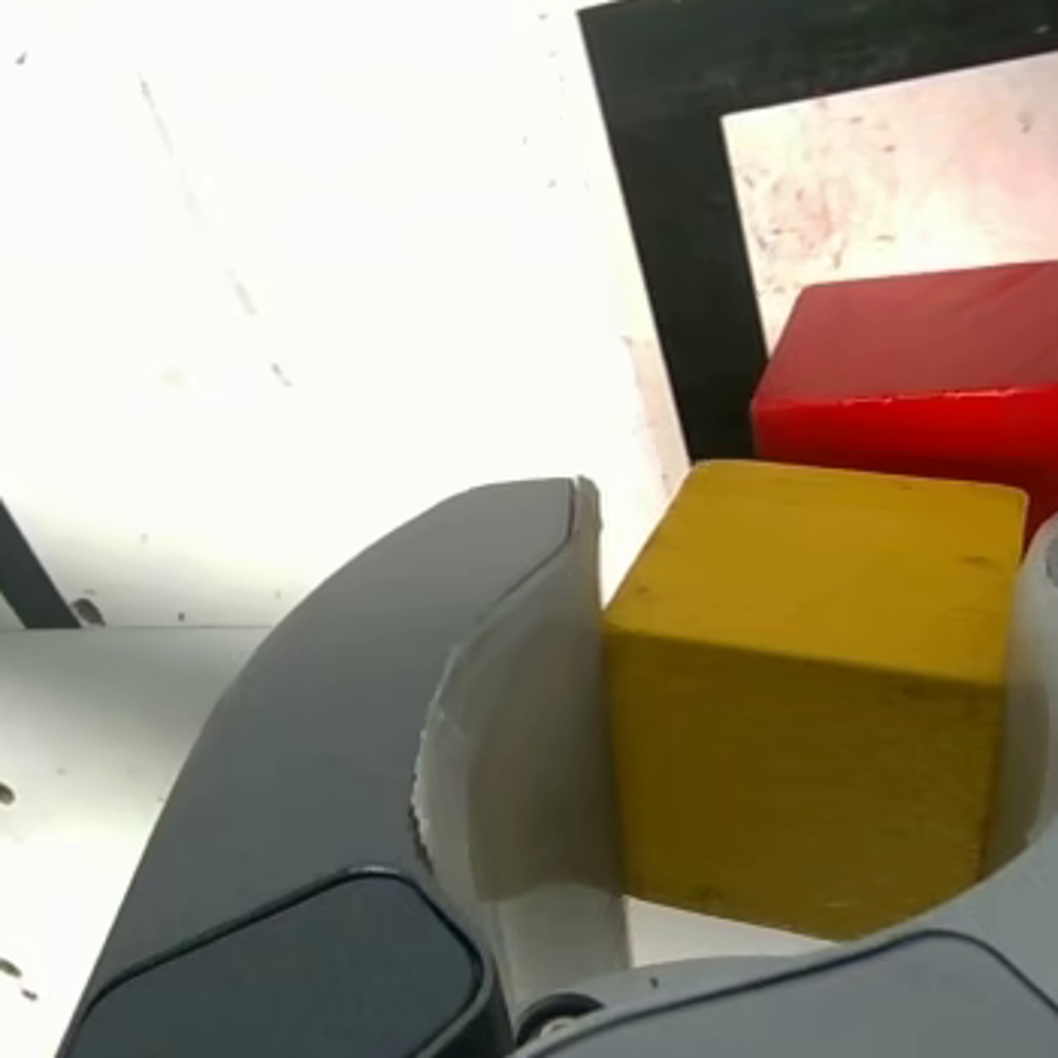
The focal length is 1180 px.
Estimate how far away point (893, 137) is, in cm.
16.7
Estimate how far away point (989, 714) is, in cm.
10.5
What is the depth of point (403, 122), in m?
0.189
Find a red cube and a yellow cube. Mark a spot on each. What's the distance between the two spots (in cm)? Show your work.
Red cube: pixel (920, 373), depth ≈ 15.1 cm
Yellow cube: pixel (838, 829), depth ≈ 11.6 cm
Gap across the image ≈ 5.5 cm
Depth gap = 15.1 - 11.6 = 3.5 cm
Total distance = sqrt(gap across the image^2 + depth gap^2) = sqrt(5.5^2 + 3.5^2) = 6.5 cm
